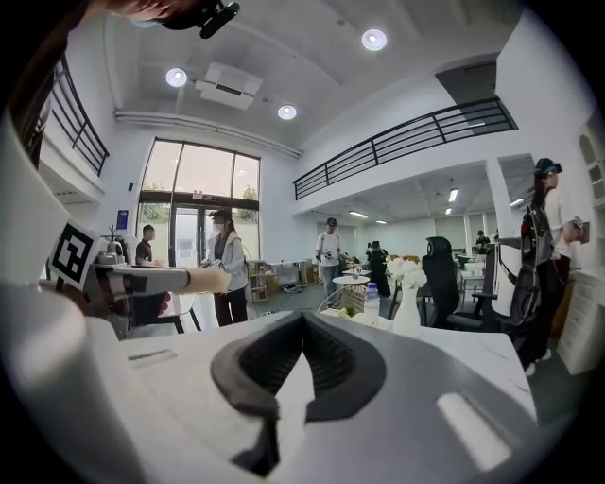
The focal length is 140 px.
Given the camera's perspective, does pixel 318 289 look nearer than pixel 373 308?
No

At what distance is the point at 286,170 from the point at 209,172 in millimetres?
2694

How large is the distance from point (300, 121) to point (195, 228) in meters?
4.798

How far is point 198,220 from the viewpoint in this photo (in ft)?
11.348

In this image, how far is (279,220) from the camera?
464.2 centimetres

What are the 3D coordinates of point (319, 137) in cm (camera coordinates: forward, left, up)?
(415.3, -53.6, 351.7)

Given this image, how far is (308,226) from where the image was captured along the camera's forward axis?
5.389 m

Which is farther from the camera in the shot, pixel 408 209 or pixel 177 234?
pixel 408 209

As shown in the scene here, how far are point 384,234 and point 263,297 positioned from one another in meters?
5.785

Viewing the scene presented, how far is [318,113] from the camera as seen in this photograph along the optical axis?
3692 mm

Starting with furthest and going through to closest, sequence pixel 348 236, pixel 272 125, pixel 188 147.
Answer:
pixel 348 236 → pixel 272 125 → pixel 188 147

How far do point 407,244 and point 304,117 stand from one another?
6.272 m

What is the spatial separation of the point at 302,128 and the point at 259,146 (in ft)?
5.600

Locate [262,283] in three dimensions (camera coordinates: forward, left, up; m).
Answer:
(3.094, 0.946, -0.935)

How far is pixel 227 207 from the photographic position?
3.897 meters

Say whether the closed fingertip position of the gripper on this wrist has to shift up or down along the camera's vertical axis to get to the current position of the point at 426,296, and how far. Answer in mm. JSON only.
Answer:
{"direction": "down", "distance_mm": 549}

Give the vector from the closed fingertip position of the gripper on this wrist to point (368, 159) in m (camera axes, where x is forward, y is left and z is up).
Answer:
(2.884, -1.556, 2.052)

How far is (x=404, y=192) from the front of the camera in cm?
317.7

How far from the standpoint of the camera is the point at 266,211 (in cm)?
440.6

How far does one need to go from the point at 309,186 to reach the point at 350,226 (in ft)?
10.585

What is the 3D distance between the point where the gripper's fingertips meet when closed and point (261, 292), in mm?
3281

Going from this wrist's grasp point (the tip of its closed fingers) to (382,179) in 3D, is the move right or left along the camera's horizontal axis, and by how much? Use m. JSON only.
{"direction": "right", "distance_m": 1.655}

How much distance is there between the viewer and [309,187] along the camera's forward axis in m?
4.562

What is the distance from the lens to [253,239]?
4.334 m

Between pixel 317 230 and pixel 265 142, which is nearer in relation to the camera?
pixel 265 142

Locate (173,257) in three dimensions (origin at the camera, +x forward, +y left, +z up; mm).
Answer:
(2915, 3380, -406)

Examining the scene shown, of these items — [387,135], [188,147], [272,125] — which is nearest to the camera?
[387,135]
